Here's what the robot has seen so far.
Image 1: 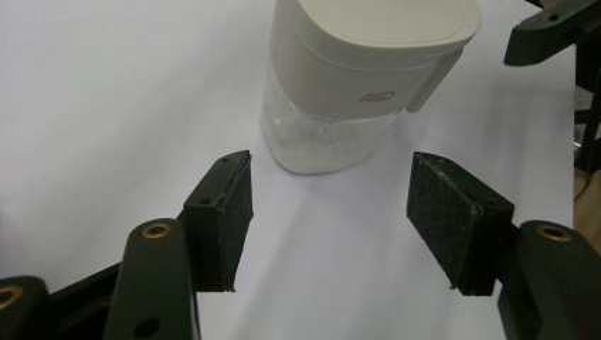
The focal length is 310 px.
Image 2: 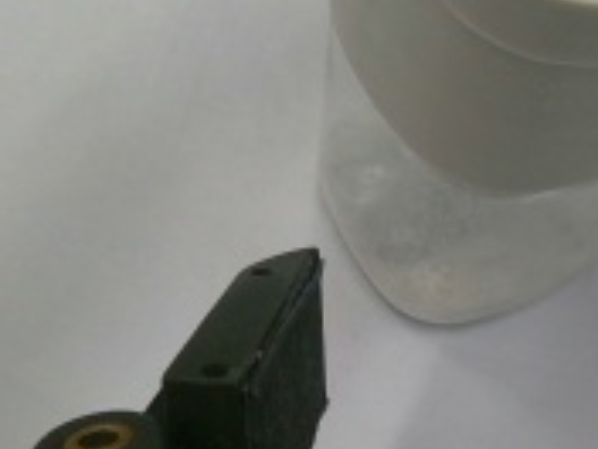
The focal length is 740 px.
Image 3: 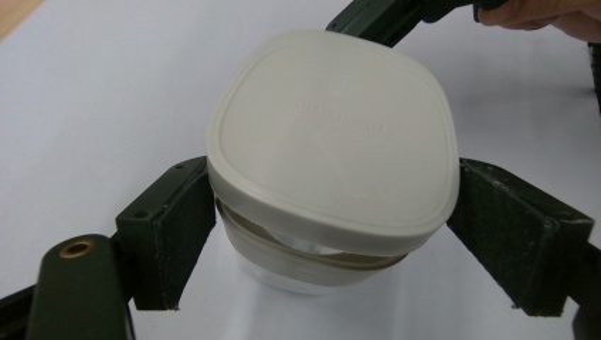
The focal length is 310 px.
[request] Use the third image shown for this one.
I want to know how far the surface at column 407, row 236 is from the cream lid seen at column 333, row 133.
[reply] 3.2 centimeters
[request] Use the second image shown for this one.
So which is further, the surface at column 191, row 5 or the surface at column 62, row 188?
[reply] The surface at column 191, row 5
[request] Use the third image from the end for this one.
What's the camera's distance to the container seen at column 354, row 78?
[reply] 15.3 centimeters
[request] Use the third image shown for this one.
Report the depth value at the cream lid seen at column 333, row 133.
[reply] 8.2 centimeters
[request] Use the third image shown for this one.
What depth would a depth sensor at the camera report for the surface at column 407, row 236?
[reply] 7.2 centimeters
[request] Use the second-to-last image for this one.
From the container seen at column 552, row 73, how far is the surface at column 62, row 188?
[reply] 13.8 centimeters
